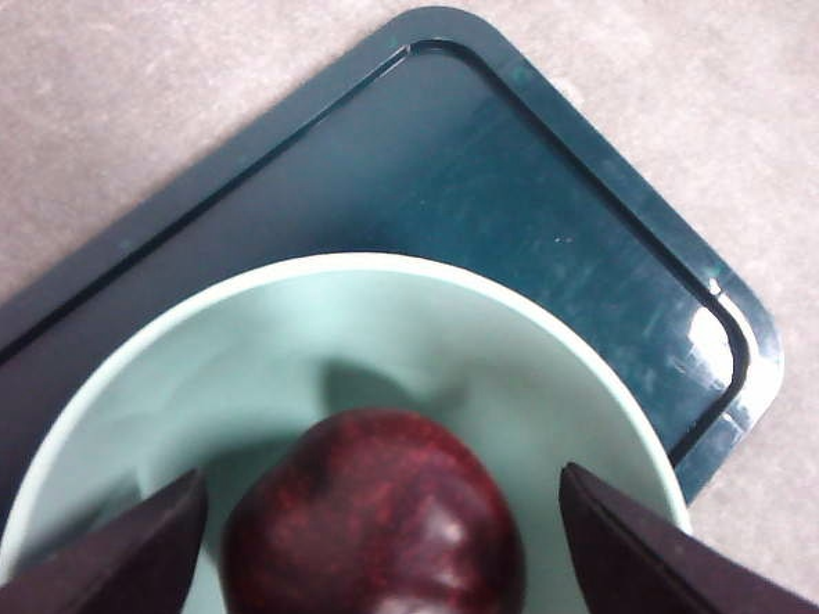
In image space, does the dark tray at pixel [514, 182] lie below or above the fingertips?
above
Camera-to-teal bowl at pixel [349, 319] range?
14.2cm
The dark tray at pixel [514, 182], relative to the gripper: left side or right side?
right
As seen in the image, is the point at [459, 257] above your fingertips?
yes
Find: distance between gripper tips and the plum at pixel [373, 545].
1.9cm
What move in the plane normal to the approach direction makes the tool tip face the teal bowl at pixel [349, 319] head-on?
left by 0.9cm; up by 2.4cm
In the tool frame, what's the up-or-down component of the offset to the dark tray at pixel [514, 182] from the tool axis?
up by 4.7cm
